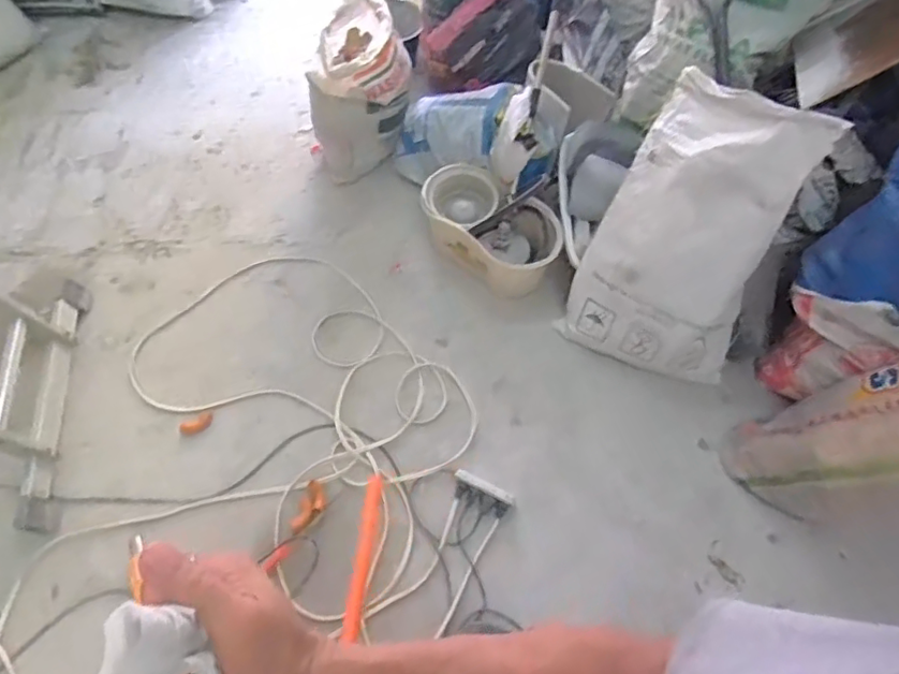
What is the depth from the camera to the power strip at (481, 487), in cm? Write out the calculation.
Opposite edges: (455, 472), (514, 501)
Real size parallel to the image plane ~ 16.5 cm
Size in pixels = sqrt((514 - 455)**2 + (501 - 472)**2) = 66 px
Focal length ~ 610 px
Depth = focal length * real size / size in pixels = 610 * 16.5 / 66 = 152.5 cm
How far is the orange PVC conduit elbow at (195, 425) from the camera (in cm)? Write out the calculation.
Opposite edges: (179, 432), (213, 417)
Real size parallel to the image plane ~ 9.9 cm
Size in pixels = sqrt((213 - 179)**2 + (432 - 417)**2) = 37 px
Depth = focal length * real size / size in pixels = 610 * 9.9 / 37 = 163.2 cm
